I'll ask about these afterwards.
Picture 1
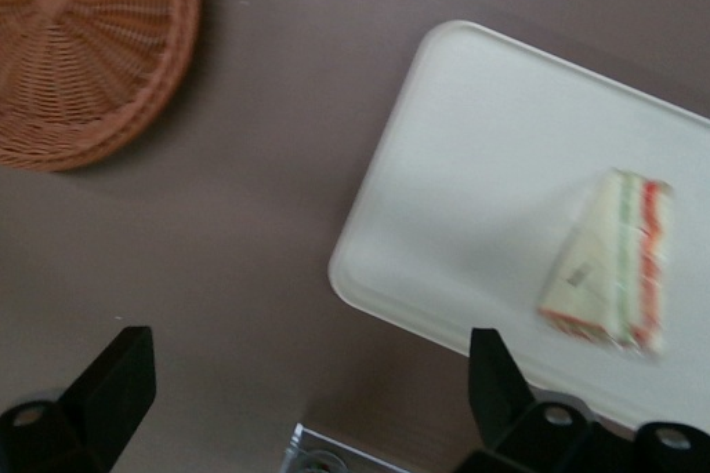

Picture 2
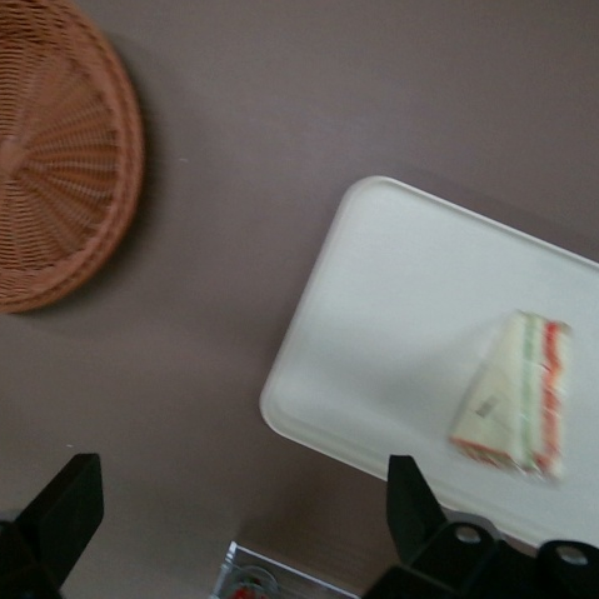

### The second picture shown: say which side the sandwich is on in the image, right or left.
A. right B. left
A. right

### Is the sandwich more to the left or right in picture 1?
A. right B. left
A. right

